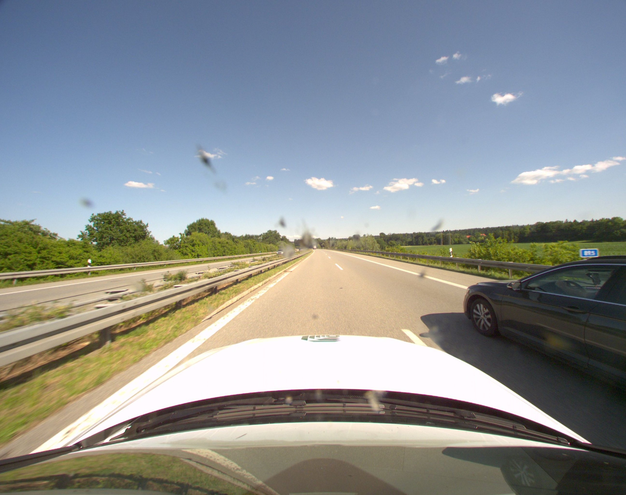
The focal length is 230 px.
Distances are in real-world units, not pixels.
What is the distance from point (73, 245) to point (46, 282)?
7607 mm

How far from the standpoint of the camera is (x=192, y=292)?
5696 mm

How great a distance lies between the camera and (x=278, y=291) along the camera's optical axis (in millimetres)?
8355

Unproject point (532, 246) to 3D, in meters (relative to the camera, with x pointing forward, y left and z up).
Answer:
(13.80, -12.70, -0.02)

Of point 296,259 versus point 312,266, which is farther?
point 296,259

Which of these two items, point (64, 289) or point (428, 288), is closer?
point (428, 288)

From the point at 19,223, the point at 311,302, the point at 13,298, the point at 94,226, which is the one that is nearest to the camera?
the point at 311,302

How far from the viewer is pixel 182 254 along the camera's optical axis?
36.4m

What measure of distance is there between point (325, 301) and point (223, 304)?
2.80m

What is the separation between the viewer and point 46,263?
1624 centimetres

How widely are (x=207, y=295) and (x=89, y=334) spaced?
429 centimetres

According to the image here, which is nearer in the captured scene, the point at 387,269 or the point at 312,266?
the point at 387,269

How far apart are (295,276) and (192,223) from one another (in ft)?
204

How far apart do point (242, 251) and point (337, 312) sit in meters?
53.8

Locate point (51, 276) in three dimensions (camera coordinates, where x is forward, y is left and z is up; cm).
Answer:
(1653, 1875, -209)

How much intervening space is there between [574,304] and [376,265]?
15.4 metres

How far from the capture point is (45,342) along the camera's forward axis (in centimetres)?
263

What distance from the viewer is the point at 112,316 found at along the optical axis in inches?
139

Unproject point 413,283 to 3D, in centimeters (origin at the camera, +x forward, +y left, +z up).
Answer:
(955, -393, -149)

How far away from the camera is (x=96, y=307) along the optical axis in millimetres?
3701

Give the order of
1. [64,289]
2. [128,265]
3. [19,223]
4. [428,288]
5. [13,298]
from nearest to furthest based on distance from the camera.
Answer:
1. [428,288]
2. [13,298]
3. [64,289]
4. [128,265]
5. [19,223]

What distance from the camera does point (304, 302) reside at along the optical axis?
6.64 m

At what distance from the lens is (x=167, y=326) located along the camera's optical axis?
4.52 m
